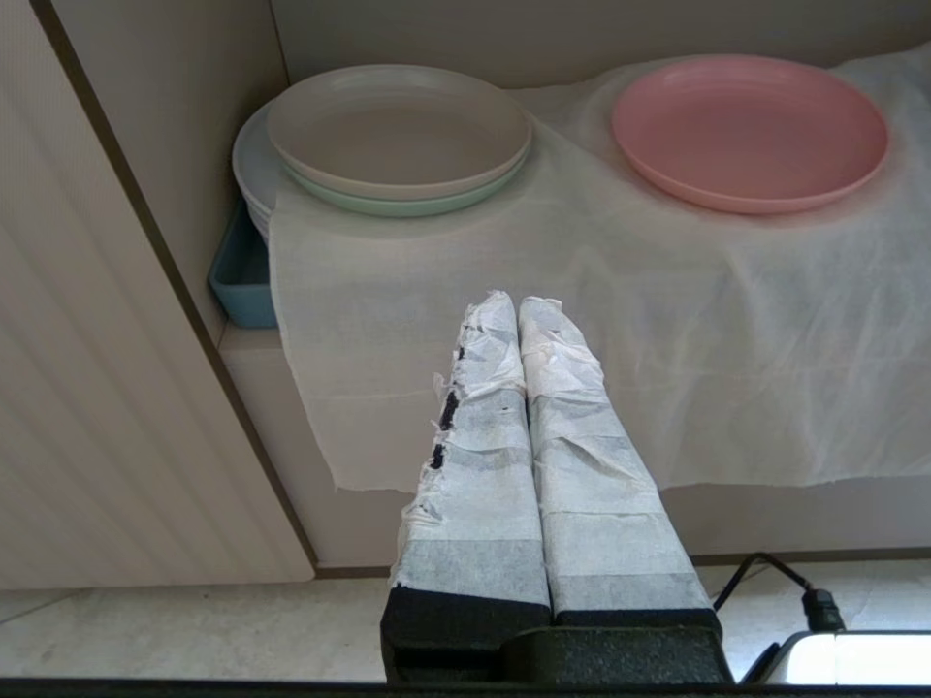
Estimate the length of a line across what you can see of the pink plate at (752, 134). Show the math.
Physical size ≈ 19.6 cm
Edges: (614, 134), (887, 134)
Size in the image = 887 − 614 = 273 px
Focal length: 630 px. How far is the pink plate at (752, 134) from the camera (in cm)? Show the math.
Distance from the camera = focal length × physical size / size in the image = 630 × 19.6 / 273 = 45.2 cm
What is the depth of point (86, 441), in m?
0.47
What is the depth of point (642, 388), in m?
0.46
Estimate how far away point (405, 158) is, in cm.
47.6
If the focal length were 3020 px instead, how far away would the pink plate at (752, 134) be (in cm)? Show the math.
Distance from the camera = focal length × physical size / size in the image = 3020 × 19.6 / 273 = 216.8 cm
